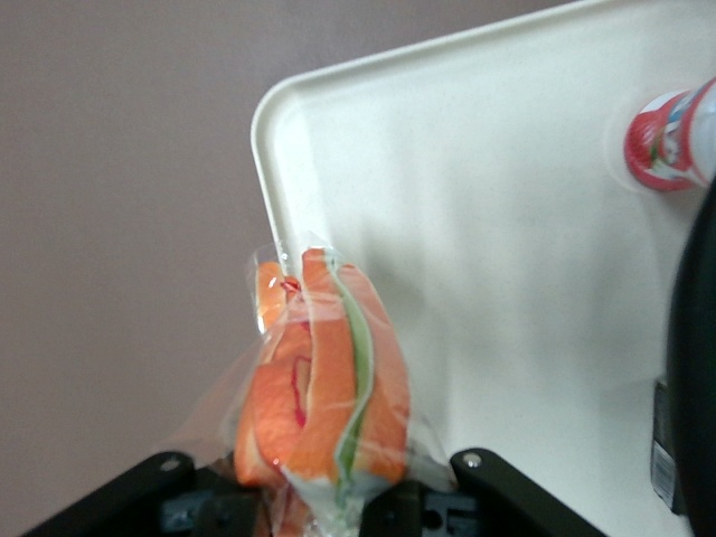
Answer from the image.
[request] From the camera, how far is the red-capped cup at column 669, row 140?
(a) 13.4 inches
(b) 7.7 inches
(c) 23.6 inches
[reply] b
[request] What's the distance from my viewpoint to the sandwich at column 324, row 382?
(a) 8.8 inches
(b) 4.3 inches
[reply] b
[request] In this picture, how far from the camera is the surface at column 138, row 331?
(a) 12.0 inches
(b) 6.5 inches
(c) 3.5 inches
(d) 1.9 inches
[reply] a
[request] Which one is more distant from the lens: the surface at column 52, row 152 or the surface at column 308, row 81?
(a) the surface at column 308, row 81
(b) the surface at column 52, row 152
[reply] b
[request] Let me know the depth of the surface at column 482, row 210.
(a) 2.1 inches
(b) 9.9 inches
(c) 4.6 inches
[reply] b
